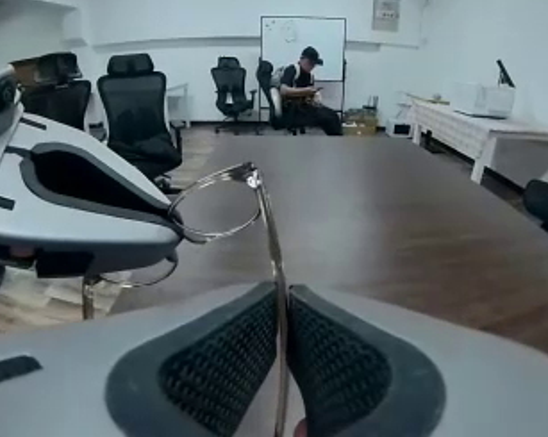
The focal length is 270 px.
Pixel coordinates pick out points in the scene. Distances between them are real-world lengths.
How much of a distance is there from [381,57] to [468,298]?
428.8cm

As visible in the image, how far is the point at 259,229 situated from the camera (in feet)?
1.708

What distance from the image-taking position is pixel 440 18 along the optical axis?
2683 millimetres

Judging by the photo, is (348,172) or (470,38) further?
(470,38)

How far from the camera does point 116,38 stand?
3340mm

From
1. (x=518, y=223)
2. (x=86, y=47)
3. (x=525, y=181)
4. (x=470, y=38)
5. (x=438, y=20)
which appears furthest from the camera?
(x=86, y=47)

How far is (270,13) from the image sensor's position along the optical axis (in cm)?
315.6

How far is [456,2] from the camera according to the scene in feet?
7.513

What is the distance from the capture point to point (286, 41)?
307.5cm

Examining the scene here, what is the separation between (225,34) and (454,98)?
322.8 centimetres

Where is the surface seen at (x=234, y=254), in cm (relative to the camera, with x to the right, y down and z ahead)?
(-6.6, 6.1, 46.0)

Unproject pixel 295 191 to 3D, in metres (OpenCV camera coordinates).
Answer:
(0.052, -0.064, 0.659)

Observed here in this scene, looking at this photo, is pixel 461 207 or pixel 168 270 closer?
pixel 168 270

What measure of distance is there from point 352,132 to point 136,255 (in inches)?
161.54

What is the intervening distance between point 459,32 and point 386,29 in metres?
1.180

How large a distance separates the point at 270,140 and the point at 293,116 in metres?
1.989

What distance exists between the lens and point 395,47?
133.02 inches

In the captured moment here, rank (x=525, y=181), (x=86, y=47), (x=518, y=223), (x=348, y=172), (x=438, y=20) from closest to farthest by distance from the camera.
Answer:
(x=518, y=223)
(x=348, y=172)
(x=525, y=181)
(x=438, y=20)
(x=86, y=47)

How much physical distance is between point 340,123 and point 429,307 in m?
2.876

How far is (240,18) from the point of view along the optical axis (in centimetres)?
320.6

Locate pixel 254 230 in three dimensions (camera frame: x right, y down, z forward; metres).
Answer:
(-0.037, 0.024, 0.516)

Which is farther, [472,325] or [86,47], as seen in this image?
[86,47]

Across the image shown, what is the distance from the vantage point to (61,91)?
1426mm
